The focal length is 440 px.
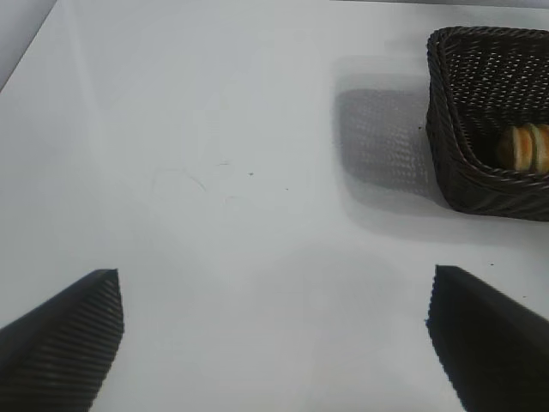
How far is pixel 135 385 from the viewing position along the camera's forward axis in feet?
1.098

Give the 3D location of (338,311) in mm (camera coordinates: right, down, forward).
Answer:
(49, 98, 375)

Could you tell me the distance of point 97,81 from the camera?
1.737 feet

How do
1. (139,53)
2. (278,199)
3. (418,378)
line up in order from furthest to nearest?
(139,53)
(278,199)
(418,378)

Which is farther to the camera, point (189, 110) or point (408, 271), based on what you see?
point (189, 110)

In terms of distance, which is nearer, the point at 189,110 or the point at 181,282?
the point at 181,282

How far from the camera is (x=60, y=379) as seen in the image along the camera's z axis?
92mm

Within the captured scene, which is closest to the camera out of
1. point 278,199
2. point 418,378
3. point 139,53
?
point 418,378

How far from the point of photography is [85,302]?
3.99 inches

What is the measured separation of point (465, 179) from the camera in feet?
1.234

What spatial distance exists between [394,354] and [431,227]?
0.133m

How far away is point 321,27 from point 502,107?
254 millimetres

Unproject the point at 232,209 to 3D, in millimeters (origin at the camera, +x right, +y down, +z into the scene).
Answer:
(-46, 14, 432)

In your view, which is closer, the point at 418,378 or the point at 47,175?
the point at 418,378

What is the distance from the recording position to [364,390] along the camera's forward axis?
338 mm

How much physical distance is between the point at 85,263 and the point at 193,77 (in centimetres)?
25.9

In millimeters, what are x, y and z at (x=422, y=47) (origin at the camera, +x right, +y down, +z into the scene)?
(189, -195, 590)

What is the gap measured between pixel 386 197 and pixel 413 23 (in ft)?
1.007

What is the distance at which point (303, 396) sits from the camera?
0.334 meters

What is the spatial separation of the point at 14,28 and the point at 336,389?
578 mm

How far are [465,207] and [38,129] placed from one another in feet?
1.473

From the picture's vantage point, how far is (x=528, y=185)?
0.352 meters

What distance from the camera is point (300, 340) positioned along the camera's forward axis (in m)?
0.360
